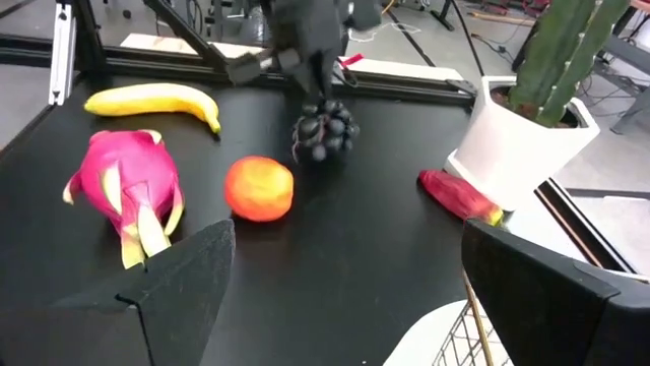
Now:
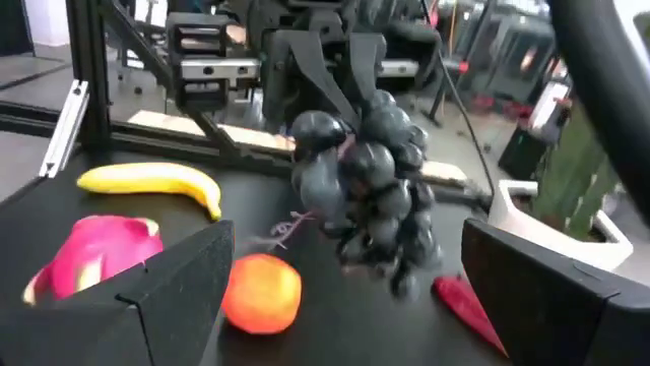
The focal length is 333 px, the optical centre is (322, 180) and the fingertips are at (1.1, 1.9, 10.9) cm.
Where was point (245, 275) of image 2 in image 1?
[242, 173]
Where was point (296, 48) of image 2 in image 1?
out of view
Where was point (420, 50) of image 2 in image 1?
out of view
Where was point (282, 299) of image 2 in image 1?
[277, 191]
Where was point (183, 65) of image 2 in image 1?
out of view
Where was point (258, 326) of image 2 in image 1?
[258, 215]
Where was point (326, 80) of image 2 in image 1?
out of view
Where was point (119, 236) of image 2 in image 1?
[129, 147]
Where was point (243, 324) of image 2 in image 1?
[245, 214]
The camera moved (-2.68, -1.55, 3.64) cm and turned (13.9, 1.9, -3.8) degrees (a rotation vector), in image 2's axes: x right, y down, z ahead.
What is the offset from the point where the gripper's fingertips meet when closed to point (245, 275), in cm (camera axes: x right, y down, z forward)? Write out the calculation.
Match in image 1: (242, 173)
Lens distortion: small
With the camera's turn undone = (242, 173) rotated by (-13.9, -1.9, 3.8) degrees = (226, 249)
Parallax in y = 249 − 275 = -26 px
Pixels from centre = 249 − 180 = 69 px
Depth = (focal length × move down − pixels from centre × move ahead) / parallax = (333 × (-1.55) − 69 × 3.64) / (-26) = (-516.15 − 251.16) / (-26) = -767.31 / (-26) = 29.5 cm
Right of the camera = (x − centre x) × depth / focal length = (245 − 322) × 29.5 / 333 = -6.8 cm
Down from the camera = (y − centre y) × depth / focal length = (275 − 180) × 29.5 / 333 = 8.4 cm
Offset = (right, down, depth) − fingertips = (-6.8, 8.4, 29.5) − (1.1, 1.9, 10.9) = (-7.9, 6.5, 18.6) cm
Between the fingers? no
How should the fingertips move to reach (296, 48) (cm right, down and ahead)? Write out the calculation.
Match in image 1: out of view, so can't triangulate
Depth by eye ≈ 17.7 cm
Right of the camera = (x − centre x) × depth / focal length = (296 − 322) × 17.7 / 333 = -1.4 cm
Down from the camera = (y − centre y) × depth / focal length = (48 − 180) × 17.7 / 333 = -7.0 cm
Offset = (right, down, depth) − fingertips = (-1.4, -7.0, 17.7) − (1.1, 1.9, 10.9) = (-2.5, -8.9, 6.8) cm
Between the fingers? no
